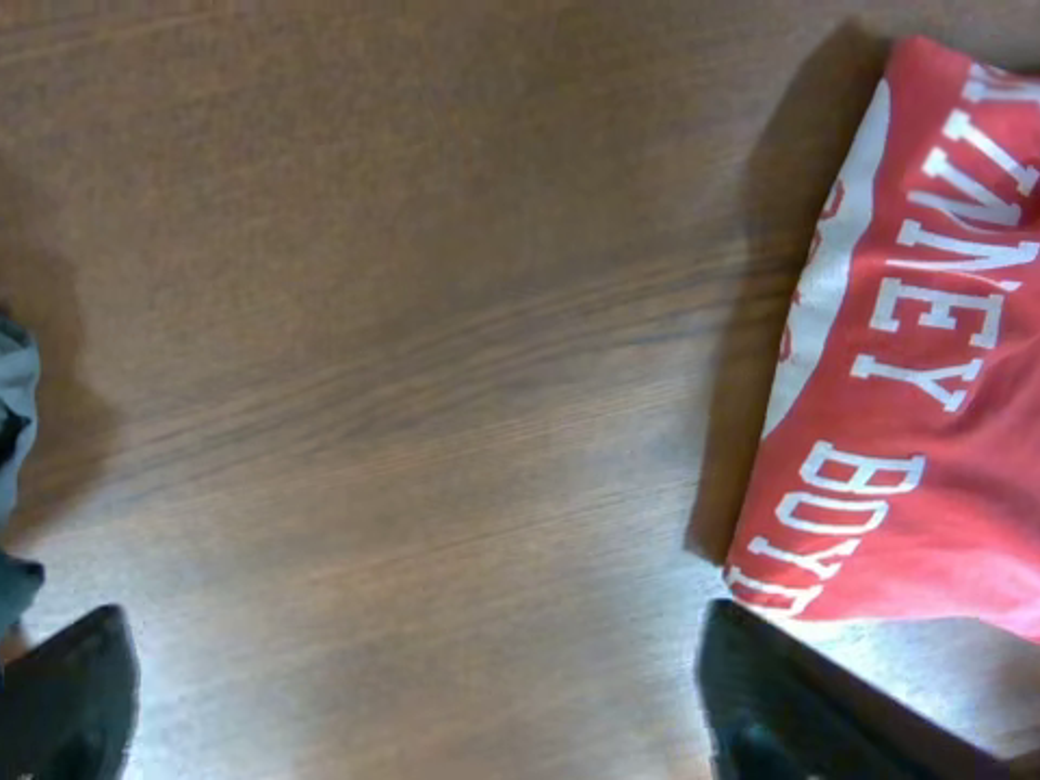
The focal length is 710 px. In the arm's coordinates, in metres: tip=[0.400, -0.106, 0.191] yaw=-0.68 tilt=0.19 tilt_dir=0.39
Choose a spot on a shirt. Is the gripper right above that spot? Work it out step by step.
Shirt: at (963, 412)
Spot straight below the gripper: (376, 333)
Error right in the picture ≈ 0.228 m
Error up in the picture ≈ -0.025 m
Picture right, in the arm's axes = (cos(yaw), sin(yaw)) = (cos(-0.68), sin(-0.68)) = (0.778, -0.629)
Picture up, in the arm's axes = (-sin(yaw), cos(yaw)) = (0.629, 0.778)
Move = error right × picture right + error up × picture up = 0.228 × (0.778, -0.629) + (-0.025) × (0.629, 0.778) = (0.162, -0.163) m
Target = tip + move = (0.400, -0.106) + (0.162, -0.163) = (0.562, -0.269) m
Distance to move = √(0.162² + (-0.163)²) = 0.230 m
Lined up (within 0.02 m)? 0.230 ≥ 0.02, so no
